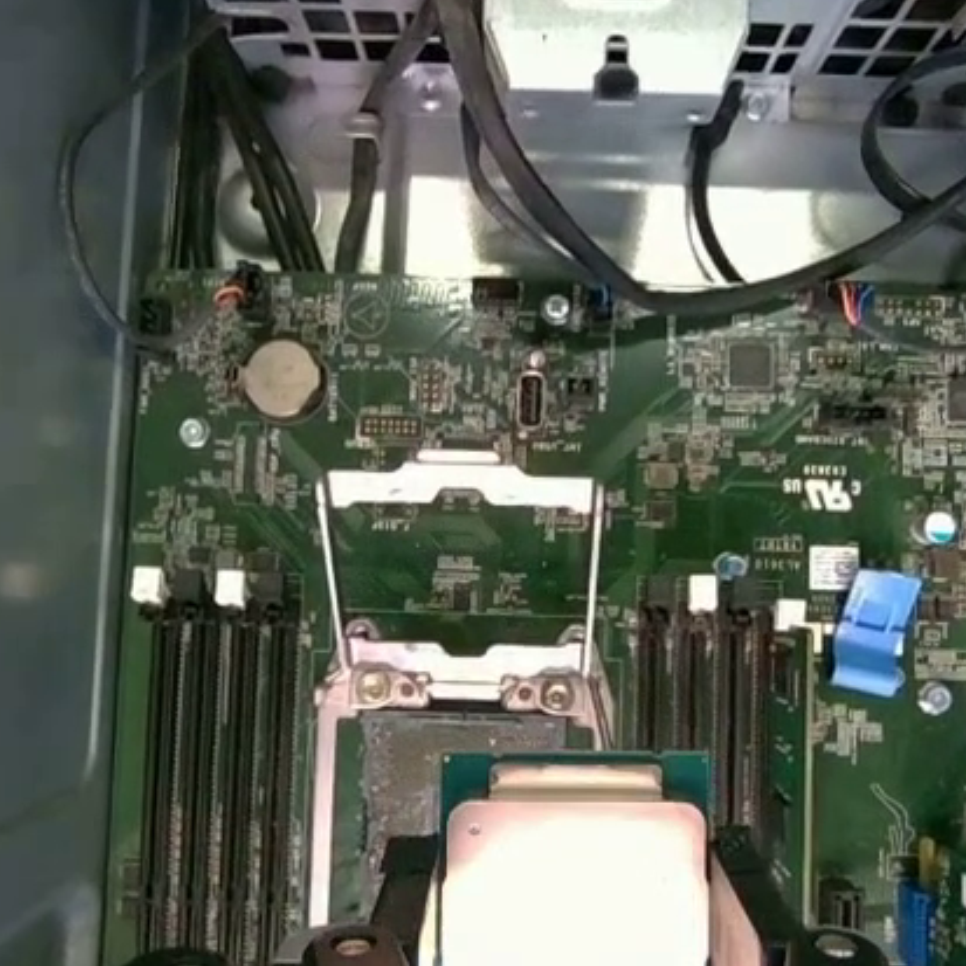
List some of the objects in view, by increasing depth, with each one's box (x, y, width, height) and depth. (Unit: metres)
1. black memory slot: [734, 610, 45, 237]; 0.233 m
2. black memory slot: [704, 606, 47, 220]; 0.233 m
3. blue plastic clip: [830, 571, 92, 126]; 0.234 m
4. black memory slot: [138, 610, 49, 342]; 0.235 m
5. black memory slot: [636, 606, 33, 145]; 0.235 m
6. black memory slot: [218, 617, 42, 349]; 0.236 m
7. black memory slot: [257, 606, 40, 360]; 0.236 m
8. black memory slot: [178, 615, 42, 332]; 0.236 m
9. black cable: [56, 16, 166, 335]; 0.238 m
10. black cable: [688, 82, 58, 201]; 0.256 m
11. black cable: [208, 35, 117, 236]; 0.259 m

